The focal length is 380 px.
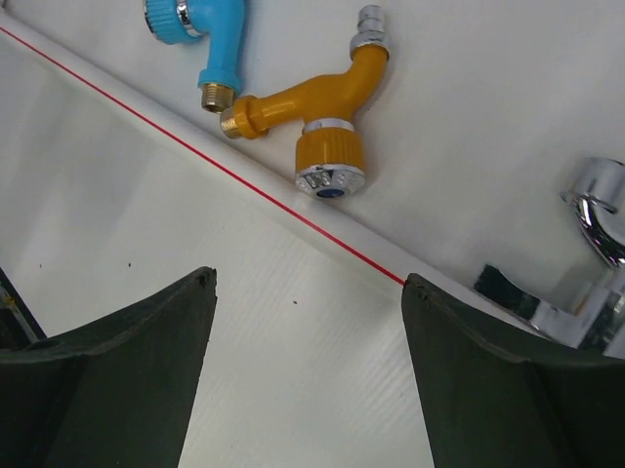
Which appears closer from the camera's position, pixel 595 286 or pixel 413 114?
pixel 595 286

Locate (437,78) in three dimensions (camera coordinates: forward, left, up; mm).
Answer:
(210, -68, 86)

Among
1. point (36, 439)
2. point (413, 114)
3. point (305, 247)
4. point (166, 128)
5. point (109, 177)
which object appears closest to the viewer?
point (36, 439)

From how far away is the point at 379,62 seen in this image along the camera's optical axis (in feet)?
0.690

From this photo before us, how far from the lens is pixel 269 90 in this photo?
0.844 ft

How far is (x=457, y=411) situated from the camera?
0.300 feet

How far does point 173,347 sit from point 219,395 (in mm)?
174

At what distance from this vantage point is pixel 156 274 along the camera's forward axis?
11.49 inches

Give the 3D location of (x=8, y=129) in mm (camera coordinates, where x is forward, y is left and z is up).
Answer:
(396, 320, 110)

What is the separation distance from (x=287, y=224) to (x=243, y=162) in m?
0.048

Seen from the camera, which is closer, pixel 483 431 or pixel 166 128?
pixel 483 431

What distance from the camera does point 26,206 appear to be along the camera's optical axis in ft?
1.224

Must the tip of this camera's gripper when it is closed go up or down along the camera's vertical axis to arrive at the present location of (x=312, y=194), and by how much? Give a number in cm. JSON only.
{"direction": "up", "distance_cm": 4.0}

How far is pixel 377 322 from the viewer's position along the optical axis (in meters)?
0.216

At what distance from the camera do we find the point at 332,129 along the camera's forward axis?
20.1cm

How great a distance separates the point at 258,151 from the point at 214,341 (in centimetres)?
13.5

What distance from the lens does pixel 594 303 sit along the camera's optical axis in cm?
15.8

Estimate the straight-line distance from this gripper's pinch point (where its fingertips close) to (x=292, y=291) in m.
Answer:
0.094

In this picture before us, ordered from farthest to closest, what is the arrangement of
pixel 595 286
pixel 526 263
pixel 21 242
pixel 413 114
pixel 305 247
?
pixel 21 242 → pixel 305 247 → pixel 413 114 → pixel 526 263 → pixel 595 286

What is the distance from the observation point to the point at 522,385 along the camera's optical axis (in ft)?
0.206

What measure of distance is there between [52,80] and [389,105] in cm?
34.0

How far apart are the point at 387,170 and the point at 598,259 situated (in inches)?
4.35

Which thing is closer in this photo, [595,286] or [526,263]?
[595,286]

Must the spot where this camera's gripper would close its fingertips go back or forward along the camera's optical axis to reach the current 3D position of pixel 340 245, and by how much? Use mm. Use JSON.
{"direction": "forward", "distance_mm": 53}

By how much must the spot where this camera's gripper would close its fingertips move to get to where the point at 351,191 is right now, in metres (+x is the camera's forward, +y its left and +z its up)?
(0.061, -0.023, 0.041)

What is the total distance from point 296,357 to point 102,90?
0.251 meters

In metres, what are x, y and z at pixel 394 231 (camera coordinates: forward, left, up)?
(0.215, -0.045, 0.001)
